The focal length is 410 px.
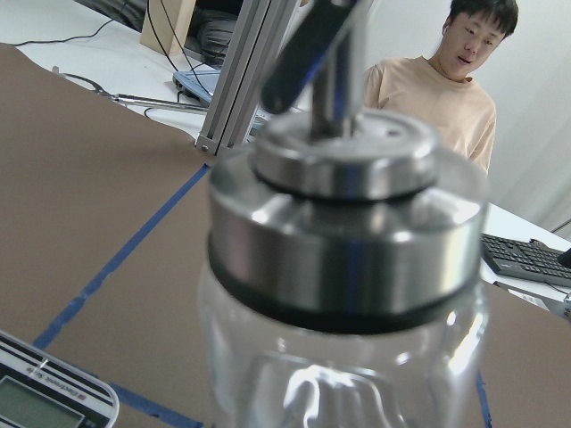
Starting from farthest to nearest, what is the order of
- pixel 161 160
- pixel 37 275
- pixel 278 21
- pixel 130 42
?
pixel 130 42, pixel 161 160, pixel 278 21, pixel 37 275

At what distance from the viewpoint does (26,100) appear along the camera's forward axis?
54.0 centimetres

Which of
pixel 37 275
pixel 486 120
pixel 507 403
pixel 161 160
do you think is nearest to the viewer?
pixel 37 275

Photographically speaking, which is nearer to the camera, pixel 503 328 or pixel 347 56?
pixel 347 56

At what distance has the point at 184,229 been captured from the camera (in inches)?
18.06

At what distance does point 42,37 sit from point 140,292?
88.5 centimetres

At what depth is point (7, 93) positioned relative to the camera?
0.54m

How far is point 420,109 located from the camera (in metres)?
1.41

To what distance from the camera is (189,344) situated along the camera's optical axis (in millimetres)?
345

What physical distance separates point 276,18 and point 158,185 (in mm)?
249

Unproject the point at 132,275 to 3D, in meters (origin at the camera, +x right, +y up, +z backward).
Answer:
(-0.141, -0.058, -0.379)

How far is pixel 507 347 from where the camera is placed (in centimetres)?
52.8

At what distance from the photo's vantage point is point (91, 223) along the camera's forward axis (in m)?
0.41

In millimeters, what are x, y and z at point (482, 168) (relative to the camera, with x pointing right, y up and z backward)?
(646, 147, -1362)

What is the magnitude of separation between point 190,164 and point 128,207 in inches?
5.41

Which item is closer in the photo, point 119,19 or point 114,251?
point 114,251

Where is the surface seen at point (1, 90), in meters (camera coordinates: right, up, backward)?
(-0.371, 0.159, -0.533)

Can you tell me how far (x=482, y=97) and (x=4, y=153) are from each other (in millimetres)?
1446

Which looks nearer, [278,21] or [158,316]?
[158,316]

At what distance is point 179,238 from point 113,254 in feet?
0.24

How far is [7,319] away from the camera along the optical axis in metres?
0.30

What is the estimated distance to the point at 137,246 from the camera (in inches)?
16.14

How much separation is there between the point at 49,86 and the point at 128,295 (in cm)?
39.7
